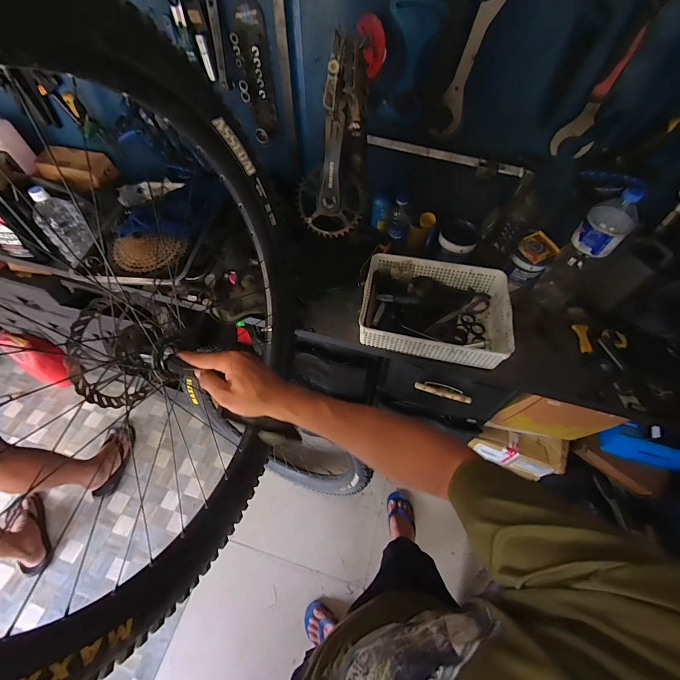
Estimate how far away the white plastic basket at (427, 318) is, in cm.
79.1
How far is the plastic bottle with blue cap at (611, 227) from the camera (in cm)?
69.4
